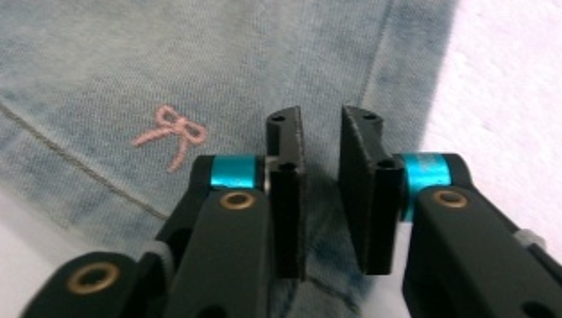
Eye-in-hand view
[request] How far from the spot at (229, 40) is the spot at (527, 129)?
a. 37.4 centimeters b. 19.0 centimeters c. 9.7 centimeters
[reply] c
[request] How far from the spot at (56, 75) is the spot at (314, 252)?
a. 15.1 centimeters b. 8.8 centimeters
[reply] b
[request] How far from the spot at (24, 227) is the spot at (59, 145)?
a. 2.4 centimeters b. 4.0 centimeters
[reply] a
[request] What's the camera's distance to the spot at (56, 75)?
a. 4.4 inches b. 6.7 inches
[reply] a
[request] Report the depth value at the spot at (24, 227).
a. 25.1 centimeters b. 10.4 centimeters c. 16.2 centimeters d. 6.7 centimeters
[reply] b
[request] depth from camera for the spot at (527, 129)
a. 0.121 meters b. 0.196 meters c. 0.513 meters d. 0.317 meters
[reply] a
